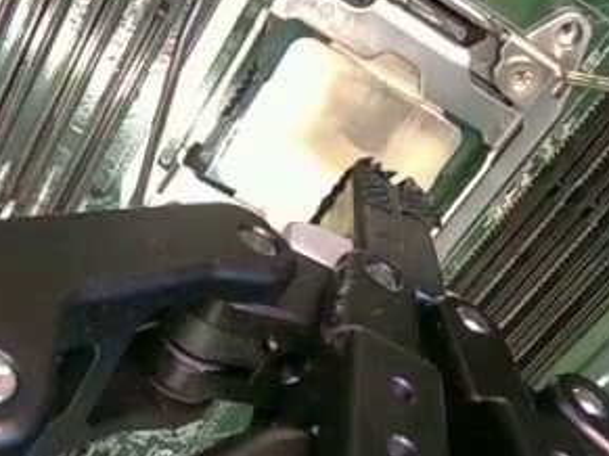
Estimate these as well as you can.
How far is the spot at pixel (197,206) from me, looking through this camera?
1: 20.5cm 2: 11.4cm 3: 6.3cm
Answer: 2
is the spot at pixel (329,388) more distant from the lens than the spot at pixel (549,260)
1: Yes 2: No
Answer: 2
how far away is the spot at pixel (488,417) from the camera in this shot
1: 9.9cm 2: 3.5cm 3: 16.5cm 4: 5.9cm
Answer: 1
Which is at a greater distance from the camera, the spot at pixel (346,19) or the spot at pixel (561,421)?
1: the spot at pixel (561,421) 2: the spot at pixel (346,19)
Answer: 2
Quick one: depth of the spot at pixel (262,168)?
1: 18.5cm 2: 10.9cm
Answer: 1
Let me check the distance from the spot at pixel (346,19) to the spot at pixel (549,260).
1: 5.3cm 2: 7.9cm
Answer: 2
